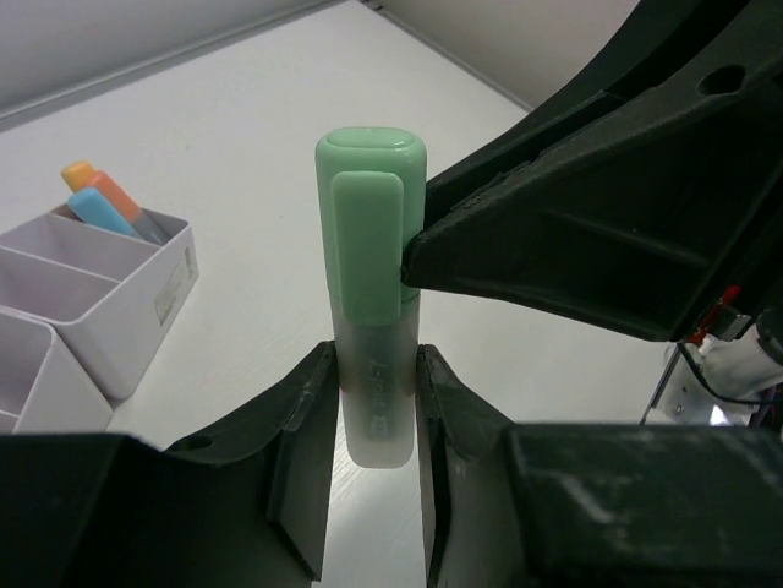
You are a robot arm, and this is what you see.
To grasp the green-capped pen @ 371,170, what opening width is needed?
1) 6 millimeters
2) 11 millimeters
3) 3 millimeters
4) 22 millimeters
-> 4)
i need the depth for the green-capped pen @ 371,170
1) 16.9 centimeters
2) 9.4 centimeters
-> 2)
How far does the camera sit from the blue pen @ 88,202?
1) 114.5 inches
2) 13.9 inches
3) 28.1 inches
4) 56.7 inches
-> 2)
